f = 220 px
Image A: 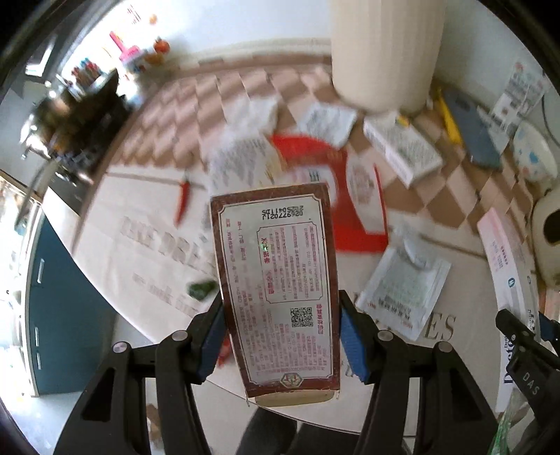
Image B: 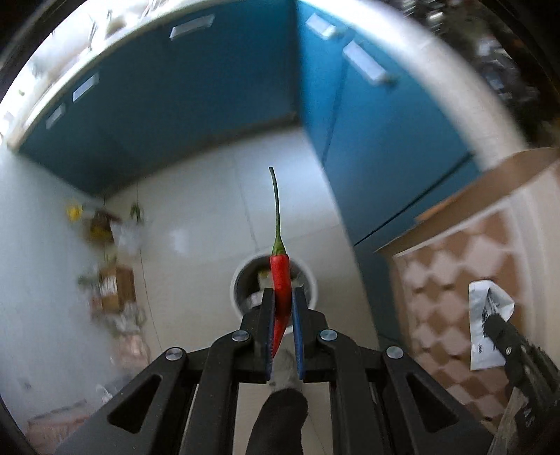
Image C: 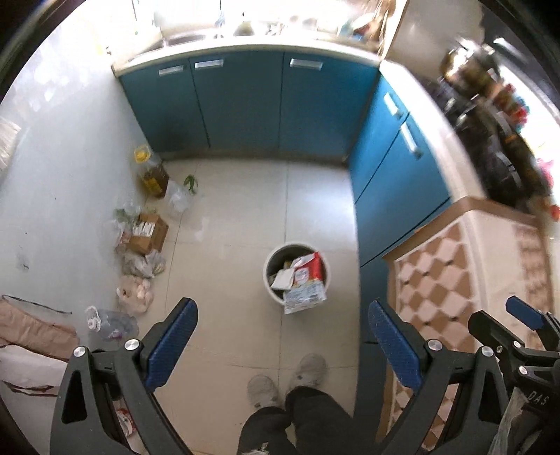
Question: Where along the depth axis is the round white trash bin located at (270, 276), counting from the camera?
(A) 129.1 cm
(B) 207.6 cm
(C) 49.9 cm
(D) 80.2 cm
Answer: (D) 80.2 cm

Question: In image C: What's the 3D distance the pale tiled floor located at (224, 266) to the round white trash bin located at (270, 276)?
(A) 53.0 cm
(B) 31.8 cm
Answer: (B) 31.8 cm

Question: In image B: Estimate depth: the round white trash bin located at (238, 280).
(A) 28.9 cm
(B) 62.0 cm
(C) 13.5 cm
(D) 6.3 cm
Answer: (B) 62.0 cm

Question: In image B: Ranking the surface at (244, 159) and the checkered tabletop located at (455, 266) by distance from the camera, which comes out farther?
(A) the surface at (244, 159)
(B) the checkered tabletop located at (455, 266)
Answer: (A) the surface at (244, 159)

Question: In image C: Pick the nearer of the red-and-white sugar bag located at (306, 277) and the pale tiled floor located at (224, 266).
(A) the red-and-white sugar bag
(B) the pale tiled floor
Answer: (A) the red-and-white sugar bag

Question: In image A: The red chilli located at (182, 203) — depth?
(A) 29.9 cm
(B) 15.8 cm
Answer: (A) 29.9 cm

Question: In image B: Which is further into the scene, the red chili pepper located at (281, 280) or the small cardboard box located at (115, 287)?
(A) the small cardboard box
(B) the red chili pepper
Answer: (A) the small cardboard box

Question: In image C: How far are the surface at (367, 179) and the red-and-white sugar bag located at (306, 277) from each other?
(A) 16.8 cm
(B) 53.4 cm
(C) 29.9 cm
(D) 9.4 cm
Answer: (B) 53.4 cm

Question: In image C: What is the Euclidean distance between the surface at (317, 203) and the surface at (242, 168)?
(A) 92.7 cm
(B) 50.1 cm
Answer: (B) 50.1 cm

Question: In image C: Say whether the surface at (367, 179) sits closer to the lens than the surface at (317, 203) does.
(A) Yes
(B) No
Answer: (A) Yes

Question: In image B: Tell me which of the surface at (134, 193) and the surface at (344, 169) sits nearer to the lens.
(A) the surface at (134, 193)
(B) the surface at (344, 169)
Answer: (B) the surface at (344, 169)

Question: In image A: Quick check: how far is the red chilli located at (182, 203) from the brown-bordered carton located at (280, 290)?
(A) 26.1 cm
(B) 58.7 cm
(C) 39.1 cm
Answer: (A) 26.1 cm

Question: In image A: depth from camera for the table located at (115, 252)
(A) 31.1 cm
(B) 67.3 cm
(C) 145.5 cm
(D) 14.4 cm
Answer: (A) 31.1 cm

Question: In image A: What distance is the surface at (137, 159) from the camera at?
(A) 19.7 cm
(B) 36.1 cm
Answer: (B) 36.1 cm

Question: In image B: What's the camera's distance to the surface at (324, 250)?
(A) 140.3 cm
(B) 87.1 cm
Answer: (B) 87.1 cm

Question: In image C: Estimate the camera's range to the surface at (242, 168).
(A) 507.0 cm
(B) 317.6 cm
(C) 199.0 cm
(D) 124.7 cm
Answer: (D) 124.7 cm

